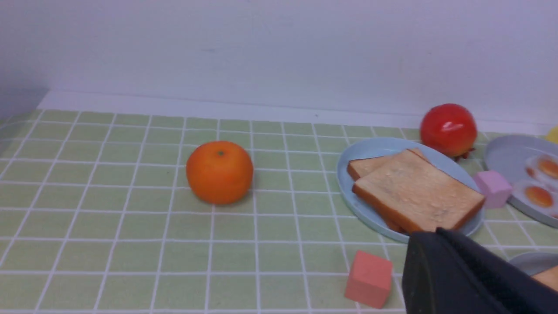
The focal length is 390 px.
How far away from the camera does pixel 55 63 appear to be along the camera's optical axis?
56.2cm

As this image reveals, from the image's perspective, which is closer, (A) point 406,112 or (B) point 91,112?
(B) point 91,112

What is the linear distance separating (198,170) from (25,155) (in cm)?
22.6

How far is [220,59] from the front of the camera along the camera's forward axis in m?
0.577

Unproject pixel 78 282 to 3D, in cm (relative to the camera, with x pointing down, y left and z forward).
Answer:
(11.2, 18.8, 36.6)

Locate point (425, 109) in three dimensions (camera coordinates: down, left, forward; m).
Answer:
(-0.089, -0.243, 0.666)

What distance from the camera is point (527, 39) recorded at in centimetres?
59.4

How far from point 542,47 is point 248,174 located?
500 mm

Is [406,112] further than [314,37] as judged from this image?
Yes

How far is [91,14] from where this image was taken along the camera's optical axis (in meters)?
0.519

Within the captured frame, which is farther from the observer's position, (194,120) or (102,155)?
(194,120)

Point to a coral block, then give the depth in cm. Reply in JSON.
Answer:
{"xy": [369, 278], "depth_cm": 36.9}

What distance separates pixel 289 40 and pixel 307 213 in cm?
25.6

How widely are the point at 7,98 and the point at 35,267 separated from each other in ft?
1.031

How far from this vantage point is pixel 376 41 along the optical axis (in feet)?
1.891

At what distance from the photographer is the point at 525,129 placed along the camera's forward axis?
0.667 meters

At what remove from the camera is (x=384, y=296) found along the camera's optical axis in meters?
0.371

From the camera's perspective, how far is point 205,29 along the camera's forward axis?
0.544m
